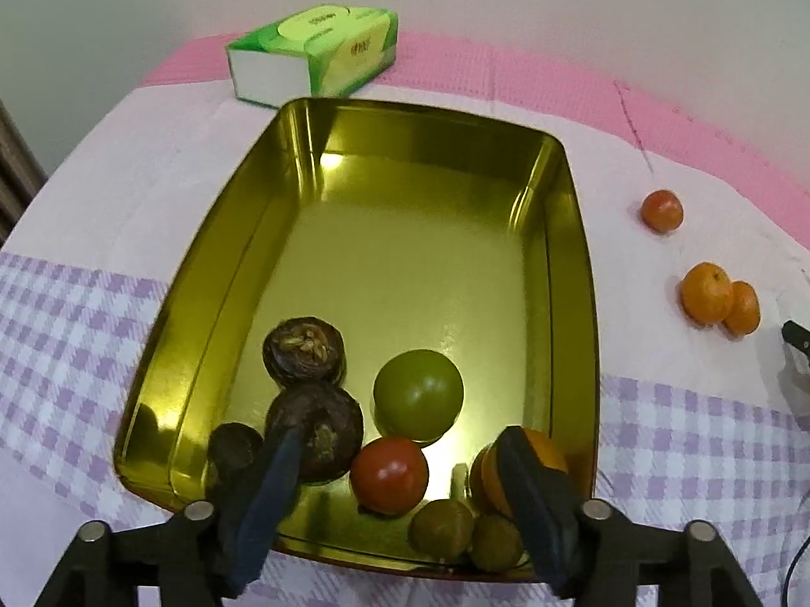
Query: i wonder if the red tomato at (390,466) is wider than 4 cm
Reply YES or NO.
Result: NO.
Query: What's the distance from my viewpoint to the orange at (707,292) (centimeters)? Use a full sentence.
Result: The orange at (707,292) is at a depth of 18.9 cm.
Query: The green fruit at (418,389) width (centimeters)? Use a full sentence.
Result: To fit around the green fruit at (418,389), the fingers should spread 3.6 cm.
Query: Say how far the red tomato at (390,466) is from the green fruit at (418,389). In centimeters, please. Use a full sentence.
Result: Between the red tomato at (390,466) and the green fruit at (418,389), the distance is 3.1 cm.
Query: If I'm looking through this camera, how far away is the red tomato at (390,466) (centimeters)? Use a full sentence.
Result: In camera coordinates, the red tomato at (390,466) has a depth of 13.9 cm.
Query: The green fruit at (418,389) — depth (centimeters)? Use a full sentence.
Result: The distance between the lens and the green fruit at (418,389) is 14.9 cm.
